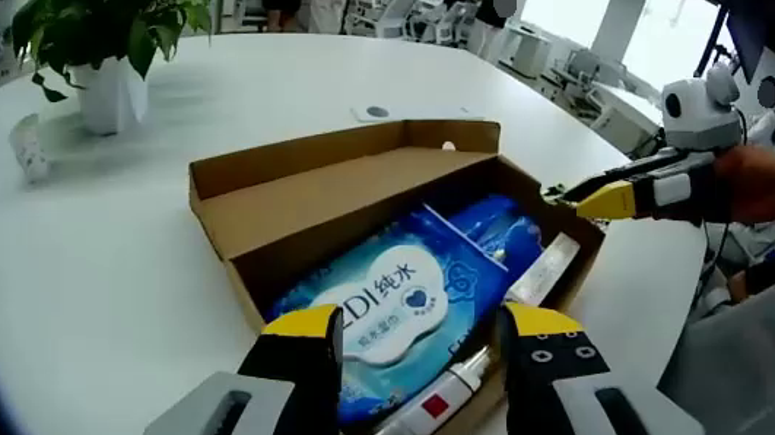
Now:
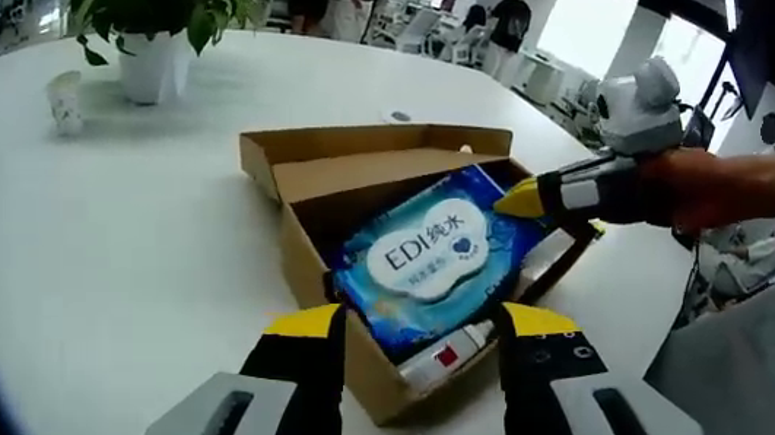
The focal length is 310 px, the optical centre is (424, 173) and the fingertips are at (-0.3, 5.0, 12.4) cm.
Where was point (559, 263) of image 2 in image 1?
[570, 269]
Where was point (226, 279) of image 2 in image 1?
[184, 322]
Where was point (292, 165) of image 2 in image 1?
[244, 193]
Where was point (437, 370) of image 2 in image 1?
[423, 421]
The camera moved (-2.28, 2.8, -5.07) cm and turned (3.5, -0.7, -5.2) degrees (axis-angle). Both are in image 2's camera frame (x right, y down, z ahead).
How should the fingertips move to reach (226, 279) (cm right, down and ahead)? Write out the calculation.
Same point in image 1: (184, 322)
Lens distortion: too large to triangulate
Depth ≈ 21.7 cm
Right of the camera ≈ -17.1 cm
Down from the camera ≈ 9.2 cm
From the fingertips = (right, down, depth) - fingertips = (-17.1, 9.2, 21.7) - (-0.3, 5.0, 12.4) = (-16.8, 4.2, 9.3) cm
Between the fingers? no
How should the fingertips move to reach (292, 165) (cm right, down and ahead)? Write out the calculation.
Same point in image 1: (244, 193)
Lens distortion: too large to triangulate
Depth ≈ 32.9 cm
Right of the camera ≈ -14.9 cm
Down from the camera ≈ -0.9 cm
From the fingertips = (right, down, depth) - fingertips = (-14.9, -0.9, 32.9) - (-0.3, 5.0, 12.4) = (-14.6, -5.9, 20.5) cm
Between the fingers? no
